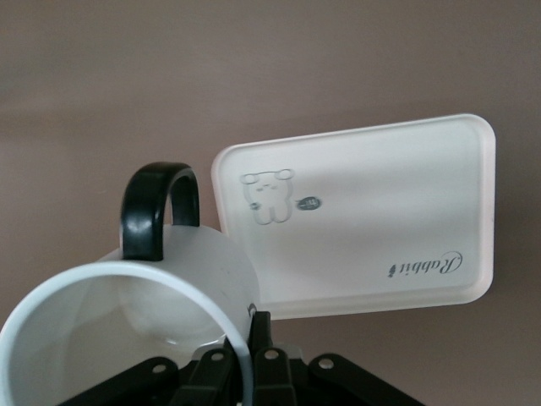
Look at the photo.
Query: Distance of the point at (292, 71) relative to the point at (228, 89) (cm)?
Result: 7.2
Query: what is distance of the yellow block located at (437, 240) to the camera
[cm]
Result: Can't see any yellow block.
